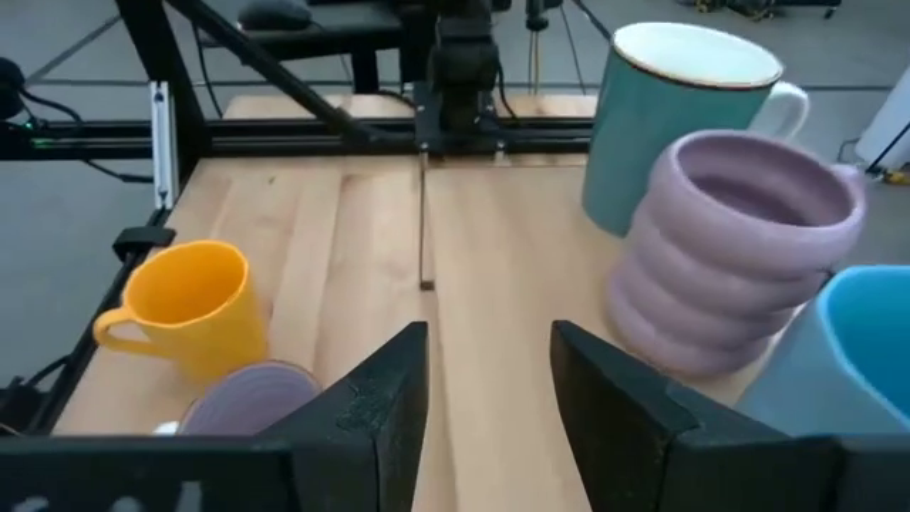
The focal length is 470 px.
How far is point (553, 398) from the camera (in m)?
0.237
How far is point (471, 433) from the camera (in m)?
0.221
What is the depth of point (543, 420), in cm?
22.8
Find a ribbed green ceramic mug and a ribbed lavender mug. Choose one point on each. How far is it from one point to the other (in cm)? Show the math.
Ribbed green ceramic mug: pixel (690, 77), depth ~ 24.3 cm
Ribbed lavender mug: pixel (747, 222), depth ~ 18.1 cm
Gap across the image ~ 8.2 cm
Depth gap = 24.3 - 18.1 = 6.2 cm
Distance = sqrt(gap across the image**2 + depth gap**2) = sqrt(8.2**2 + 6.2**2) = 10.3 cm
